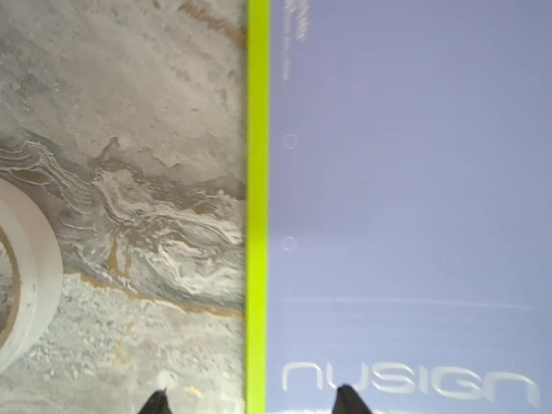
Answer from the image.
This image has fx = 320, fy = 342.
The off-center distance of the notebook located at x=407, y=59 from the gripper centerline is 3 in right.
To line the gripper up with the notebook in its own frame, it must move 3 in up.
